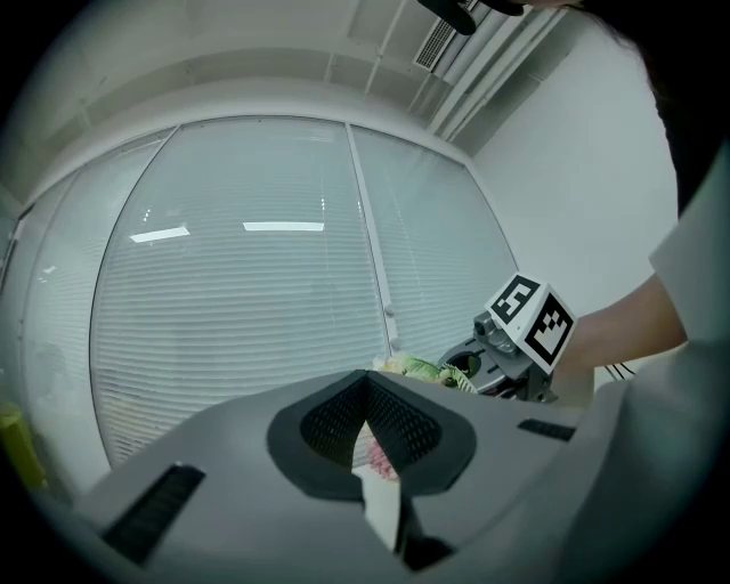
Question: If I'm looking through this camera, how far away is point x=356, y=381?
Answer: Point x=356, y=381 sits about 9.5 centimetres away.

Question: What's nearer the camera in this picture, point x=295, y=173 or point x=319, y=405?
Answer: point x=319, y=405

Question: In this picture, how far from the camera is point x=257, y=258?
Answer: Depth: 45.7 centimetres.

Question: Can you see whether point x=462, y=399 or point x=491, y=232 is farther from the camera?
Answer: Looks like point x=491, y=232.

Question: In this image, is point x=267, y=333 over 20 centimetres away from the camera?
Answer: yep

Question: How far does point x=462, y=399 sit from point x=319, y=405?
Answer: That's roughly 6.2 centimetres.

